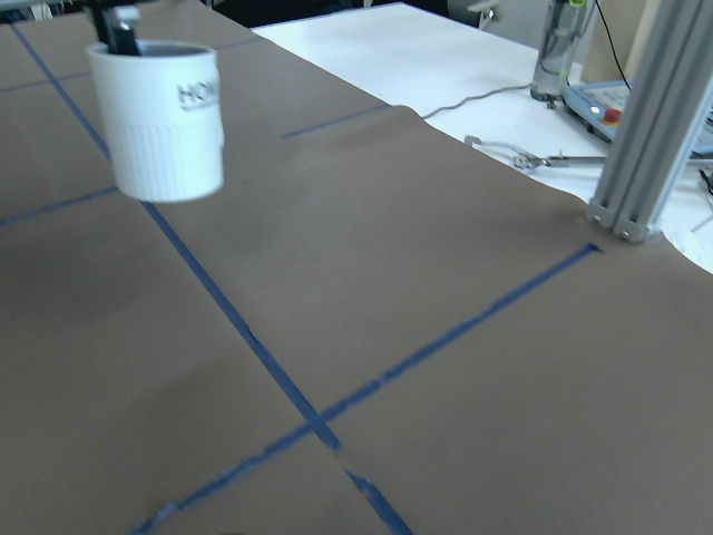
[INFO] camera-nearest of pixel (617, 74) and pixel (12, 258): pixel (12, 258)
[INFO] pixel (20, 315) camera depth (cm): 44.7
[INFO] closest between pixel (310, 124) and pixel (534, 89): pixel (310, 124)
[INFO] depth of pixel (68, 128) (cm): 73.0
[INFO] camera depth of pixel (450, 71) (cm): 120.6
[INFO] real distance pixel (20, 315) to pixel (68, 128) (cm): 38.9
